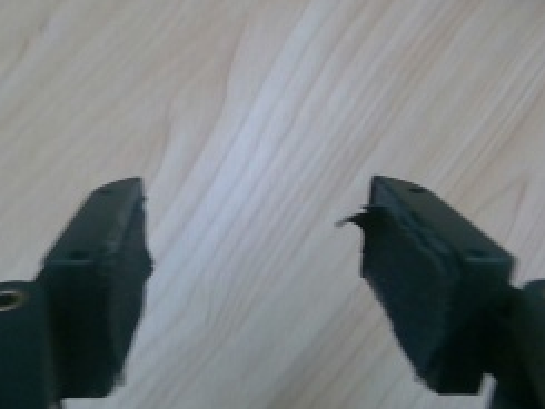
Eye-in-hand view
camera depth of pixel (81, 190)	193 millimetres
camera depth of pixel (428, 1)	226 millimetres
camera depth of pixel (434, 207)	95 millimetres
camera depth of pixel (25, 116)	215 millimetres
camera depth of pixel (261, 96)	208 millimetres
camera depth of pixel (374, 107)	200 millimetres
